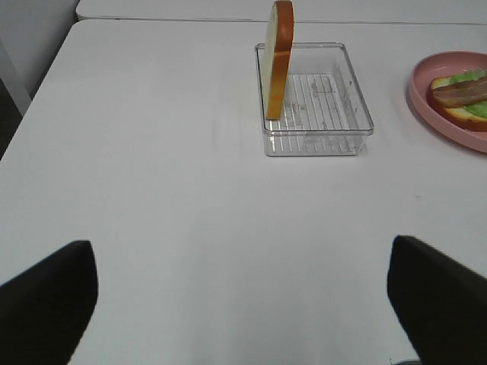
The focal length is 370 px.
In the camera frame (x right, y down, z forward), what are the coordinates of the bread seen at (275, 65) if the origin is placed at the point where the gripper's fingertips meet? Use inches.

(1.6, -6.1, 13.3)

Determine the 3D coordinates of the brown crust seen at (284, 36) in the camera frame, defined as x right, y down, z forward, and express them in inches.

(2.0, -6.0, 17.3)

